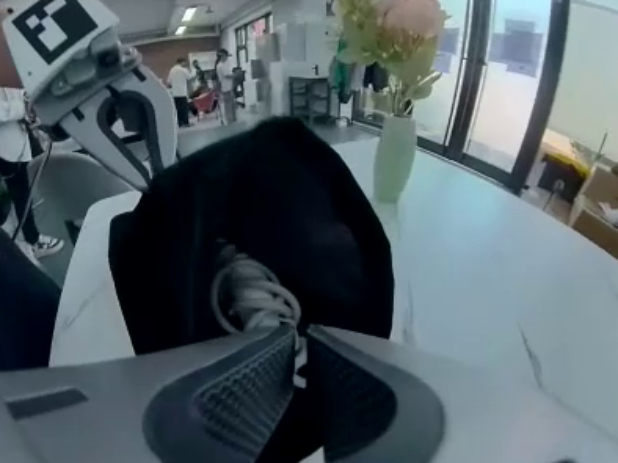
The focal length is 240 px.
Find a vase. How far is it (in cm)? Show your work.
Pixel: (396, 145)
Endpoints: (375, 155), (412, 162)
Size in the image = √((412 - 375)² + (162 - 155)²) = 38 px
True size ≈ 5.2 cm
Distance from the camera = focal length × true size / size in the image = 240 × 5.2 / 38 = 32.8 cm
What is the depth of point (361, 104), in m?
3.550
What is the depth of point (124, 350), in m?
0.156
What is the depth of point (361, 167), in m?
0.462
